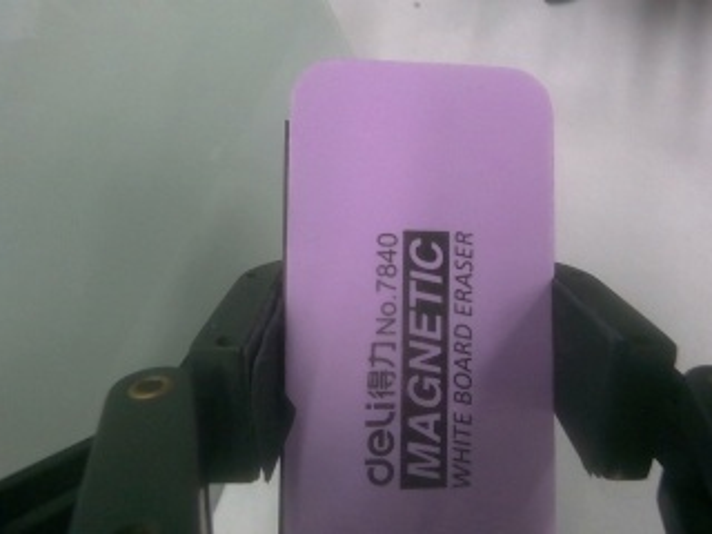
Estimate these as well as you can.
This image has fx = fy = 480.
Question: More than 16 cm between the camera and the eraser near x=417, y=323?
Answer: nope

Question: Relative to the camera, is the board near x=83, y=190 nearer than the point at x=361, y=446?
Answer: nope

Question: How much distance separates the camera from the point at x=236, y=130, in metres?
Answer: 0.153 m

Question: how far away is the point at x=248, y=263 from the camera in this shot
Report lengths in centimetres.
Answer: 16.5 cm

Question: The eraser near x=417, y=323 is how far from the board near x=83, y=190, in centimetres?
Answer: 8.8 cm

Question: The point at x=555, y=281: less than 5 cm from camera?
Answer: nope

